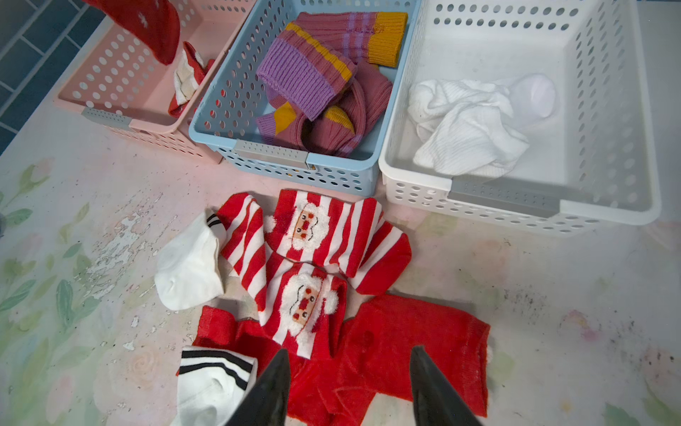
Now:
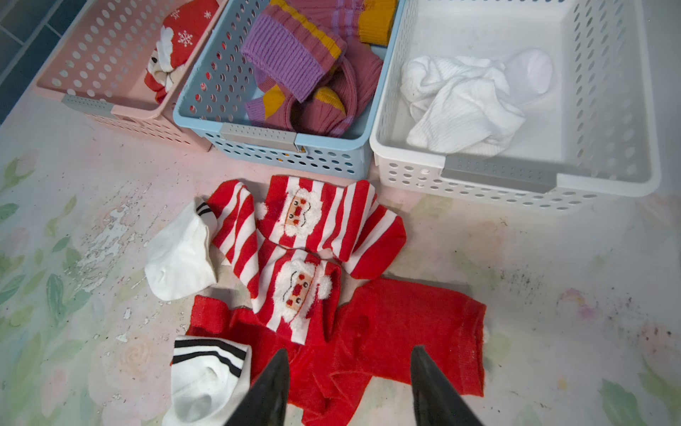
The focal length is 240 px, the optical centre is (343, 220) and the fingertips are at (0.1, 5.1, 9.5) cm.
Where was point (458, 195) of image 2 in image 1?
[463, 215]
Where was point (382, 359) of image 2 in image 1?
[386, 376]
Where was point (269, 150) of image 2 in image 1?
[279, 166]
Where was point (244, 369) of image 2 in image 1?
[250, 382]
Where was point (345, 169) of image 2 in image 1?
[353, 186]
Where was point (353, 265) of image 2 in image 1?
[359, 280]
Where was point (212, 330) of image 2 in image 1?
[219, 341]
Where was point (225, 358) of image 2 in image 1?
[231, 370]
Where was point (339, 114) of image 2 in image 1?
[349, 133]
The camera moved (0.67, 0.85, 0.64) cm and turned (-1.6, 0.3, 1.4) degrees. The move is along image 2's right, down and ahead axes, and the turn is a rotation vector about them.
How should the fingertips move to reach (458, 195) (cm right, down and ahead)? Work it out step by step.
Same point in image 1: (463, 215)
Lens distortion: small, but non-square pixels can throw off triangulation
Depth by eye ≈ 25.8 cm
Right of the camera ≈ 12.4 cm
Down from the camera ≈ -2.5 cm
From the fingertips = (right, down, depth) − fingertips = (12.4, -2.5, 25.8) − (0.1, 5.1, 9.5) = (12.3, -7.6, 16.3) cm
Is that point where the fingertips would close? no
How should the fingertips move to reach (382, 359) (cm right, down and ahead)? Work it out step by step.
Same point in image 1: (386, 376)
Lens distortion: small
Without the rotation = (386, 376) rotated by (1.6, -0.3, -1.4) degrees = (388, 365)
Parallax in x = 388 − 382 = 6 px, too small to triangulate
Depth by eye ≈ 22.1 cm
Right of the camera ≈ 3.6 cm
Down from the camera ≈ 11.9 cm
From the fingertips = (right, down, depth) − fingertips = (3.6, 11.9, 22.1) − (0.1, 5.1, 9.5) = (3.5, 6.8, 12.6) cm
Is that point where the fingertips would close? no
